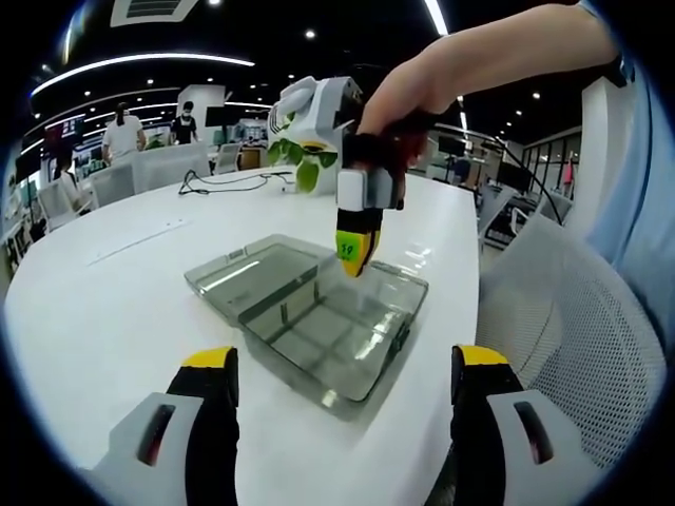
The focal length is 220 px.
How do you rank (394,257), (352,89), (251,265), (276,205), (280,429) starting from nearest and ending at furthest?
(280,429)
(352,89)
(251,265)
(394,257)
(276,205)

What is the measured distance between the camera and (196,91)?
323.9 cm

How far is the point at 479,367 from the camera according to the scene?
3.04 inches

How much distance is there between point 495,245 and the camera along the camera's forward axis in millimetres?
2439

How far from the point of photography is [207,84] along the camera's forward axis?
10.949 ft

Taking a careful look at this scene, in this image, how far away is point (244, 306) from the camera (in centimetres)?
19.2

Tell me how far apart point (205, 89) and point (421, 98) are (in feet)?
19.21

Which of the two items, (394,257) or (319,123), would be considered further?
(394,257)

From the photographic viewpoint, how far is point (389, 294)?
0.839 feet

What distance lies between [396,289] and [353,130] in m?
0.17

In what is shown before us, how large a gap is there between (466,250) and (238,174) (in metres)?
1.04

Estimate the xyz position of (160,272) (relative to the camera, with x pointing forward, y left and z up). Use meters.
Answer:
(0.250, 0.274, -0.032)

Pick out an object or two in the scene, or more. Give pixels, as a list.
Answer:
- mesh chair (560, 316)

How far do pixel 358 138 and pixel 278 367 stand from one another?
0.20 metres

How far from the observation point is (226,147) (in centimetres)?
229.5

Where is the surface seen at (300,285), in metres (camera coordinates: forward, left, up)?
(0.222, 0.044, -0.034)

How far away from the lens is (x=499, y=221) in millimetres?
2346

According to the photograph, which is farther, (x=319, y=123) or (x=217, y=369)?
(x=319, y=123)
